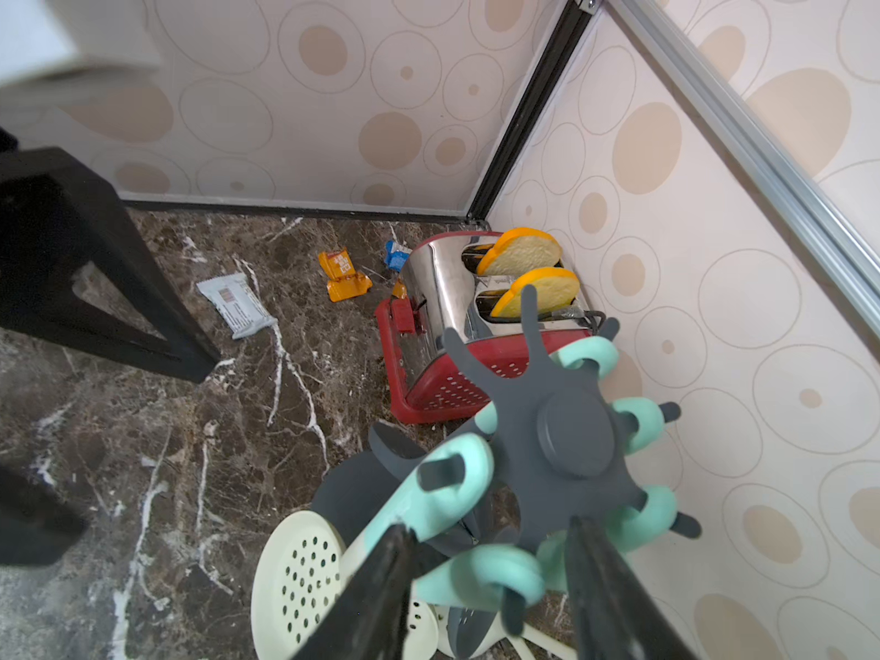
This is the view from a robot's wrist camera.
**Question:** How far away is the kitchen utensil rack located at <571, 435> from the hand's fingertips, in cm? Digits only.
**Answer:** 3.7

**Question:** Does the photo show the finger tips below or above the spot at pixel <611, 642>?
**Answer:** above

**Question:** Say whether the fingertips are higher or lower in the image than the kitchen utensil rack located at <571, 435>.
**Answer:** lower

